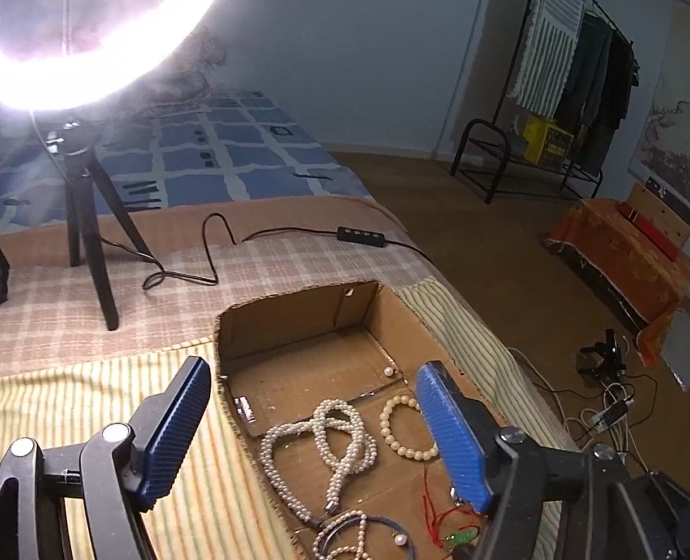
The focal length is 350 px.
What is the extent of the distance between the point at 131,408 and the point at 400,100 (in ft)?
6.191

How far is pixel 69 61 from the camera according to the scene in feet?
0.551

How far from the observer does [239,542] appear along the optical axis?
18.1 cm

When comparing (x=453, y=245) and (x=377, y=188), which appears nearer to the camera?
(x=453, y=245)

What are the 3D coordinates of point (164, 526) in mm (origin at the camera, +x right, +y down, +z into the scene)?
(-120, 174, 172)

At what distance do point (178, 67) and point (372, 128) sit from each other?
3.886ft

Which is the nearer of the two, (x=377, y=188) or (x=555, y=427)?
(x=555, y=427)

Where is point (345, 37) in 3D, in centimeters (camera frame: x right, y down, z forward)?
(2.9, -113.5, 135.1)

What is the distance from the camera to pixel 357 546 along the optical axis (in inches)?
7.60

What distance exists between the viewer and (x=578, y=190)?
249.1 cm

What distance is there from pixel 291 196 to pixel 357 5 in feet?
4.409

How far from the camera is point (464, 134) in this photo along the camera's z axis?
170.7 cm

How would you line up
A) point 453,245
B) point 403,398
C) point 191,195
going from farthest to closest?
1. point 453,245
2. point 191,195
3. point 403,398

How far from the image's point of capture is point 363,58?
4.784 ft

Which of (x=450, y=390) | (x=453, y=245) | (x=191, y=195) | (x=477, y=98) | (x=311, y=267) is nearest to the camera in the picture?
(x=450, y=390)

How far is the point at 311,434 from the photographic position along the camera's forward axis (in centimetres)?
25.8

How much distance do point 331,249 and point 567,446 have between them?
391 mm

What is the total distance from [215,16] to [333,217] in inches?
47.66

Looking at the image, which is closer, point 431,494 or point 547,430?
point 431,494

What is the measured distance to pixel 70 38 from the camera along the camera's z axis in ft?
0.510

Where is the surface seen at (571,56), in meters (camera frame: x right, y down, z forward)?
(1.356, -1.266, 1.383)

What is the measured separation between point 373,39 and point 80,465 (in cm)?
183.0

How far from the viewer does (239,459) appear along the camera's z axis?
230 millimetres
